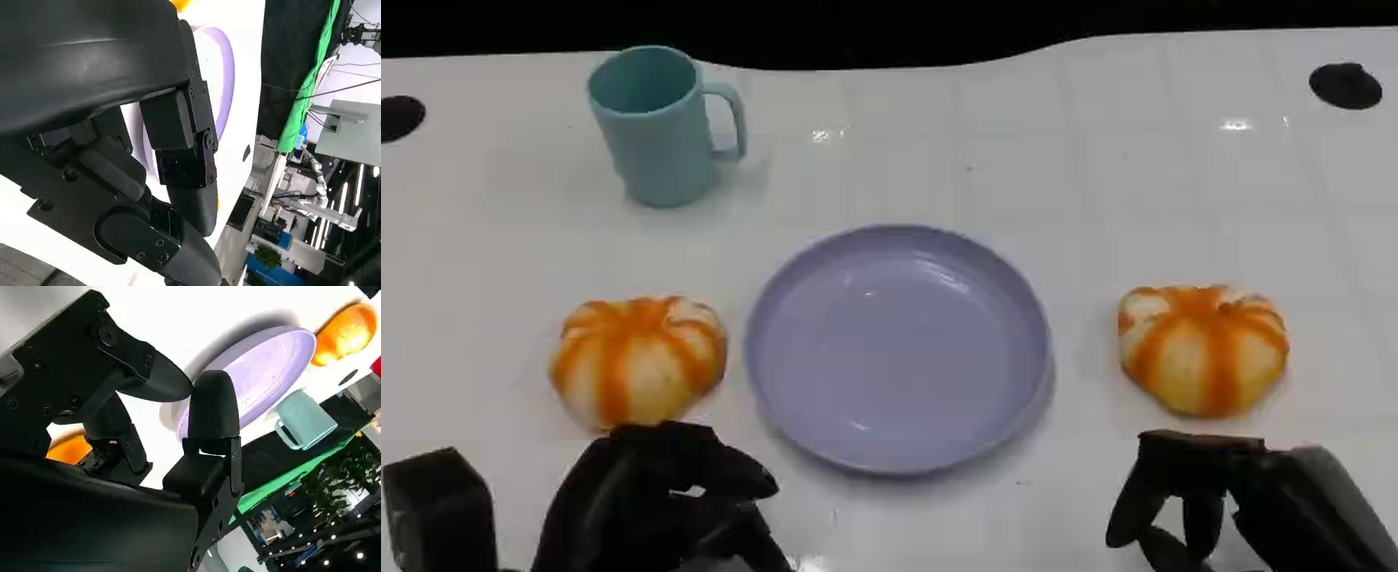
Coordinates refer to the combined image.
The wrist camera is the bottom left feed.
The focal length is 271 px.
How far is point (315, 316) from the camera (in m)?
0.313
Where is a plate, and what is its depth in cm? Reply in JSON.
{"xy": [265, 369], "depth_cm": 34.5}
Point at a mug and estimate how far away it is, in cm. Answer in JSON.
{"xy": [305, 419], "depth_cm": 49.0}
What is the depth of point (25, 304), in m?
0.136
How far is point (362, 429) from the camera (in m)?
1.164
